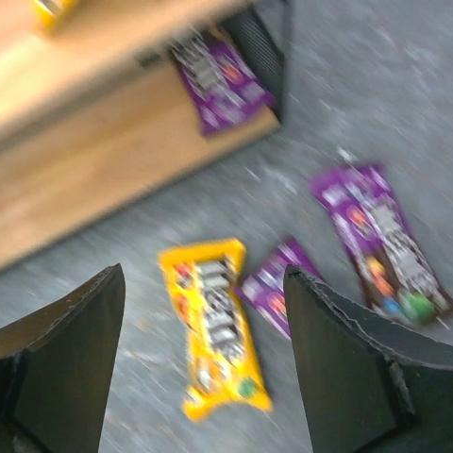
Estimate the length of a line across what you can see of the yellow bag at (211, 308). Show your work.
True size ≈ 12.0 cm
Edges: (201, 242), (226, 402)
Size in the image = sqrt((226 - 201)^2 + (402 - 242)^2) = 162 px
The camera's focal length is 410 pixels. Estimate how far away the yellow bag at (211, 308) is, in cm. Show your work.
Distance = focal length * true size / size in the image = 410 * 12.0 / 162 = 30.4 cm
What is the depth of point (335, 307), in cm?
10.1
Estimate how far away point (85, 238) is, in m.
0.353
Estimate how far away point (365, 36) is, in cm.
34.3
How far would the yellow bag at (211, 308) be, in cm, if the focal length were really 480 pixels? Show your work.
Distance = focal length * true size / size in the image = 480 * 12.0 / 162 = 35.6 cm
